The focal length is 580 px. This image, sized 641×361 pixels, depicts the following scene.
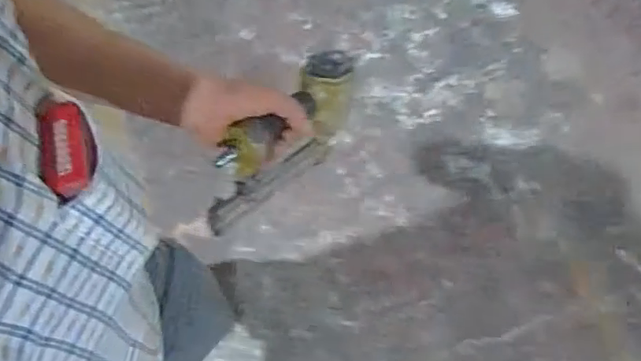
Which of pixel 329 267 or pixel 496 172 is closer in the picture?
pixel 329 267

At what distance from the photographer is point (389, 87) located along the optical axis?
1.825 m

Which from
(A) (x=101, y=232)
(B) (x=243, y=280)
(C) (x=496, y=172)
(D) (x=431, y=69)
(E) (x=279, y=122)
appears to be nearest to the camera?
(A) (x=101, y=232)

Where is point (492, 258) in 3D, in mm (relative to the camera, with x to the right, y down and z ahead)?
(481, 219, 1614)

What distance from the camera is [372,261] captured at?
158.6 centimetres

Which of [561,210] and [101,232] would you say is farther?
[561,210]

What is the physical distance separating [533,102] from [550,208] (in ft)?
1.192

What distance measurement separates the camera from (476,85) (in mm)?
1853

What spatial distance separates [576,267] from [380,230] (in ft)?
1.801

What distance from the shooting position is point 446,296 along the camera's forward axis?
154.1 centimetres

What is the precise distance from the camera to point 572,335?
1.527 meters

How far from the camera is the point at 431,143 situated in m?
1.749

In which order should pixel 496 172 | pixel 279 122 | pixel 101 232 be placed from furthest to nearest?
pixel 496 172 > pixel 279 122 > pixel 101 232

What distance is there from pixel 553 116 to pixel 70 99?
67.71 inches

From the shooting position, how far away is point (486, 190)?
1709 millimetres

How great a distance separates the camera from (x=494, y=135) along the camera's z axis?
5.840ft

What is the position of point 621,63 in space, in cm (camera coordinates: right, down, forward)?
(99.5, -38.6, 190.4)

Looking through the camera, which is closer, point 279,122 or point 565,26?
point 279,122

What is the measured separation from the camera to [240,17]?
1.836m

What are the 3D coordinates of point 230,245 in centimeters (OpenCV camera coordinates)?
(-24.3, 17.5, 155.4)

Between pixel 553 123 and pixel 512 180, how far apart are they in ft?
0.810

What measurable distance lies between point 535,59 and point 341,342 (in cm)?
114.3

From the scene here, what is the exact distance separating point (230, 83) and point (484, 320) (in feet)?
3.703
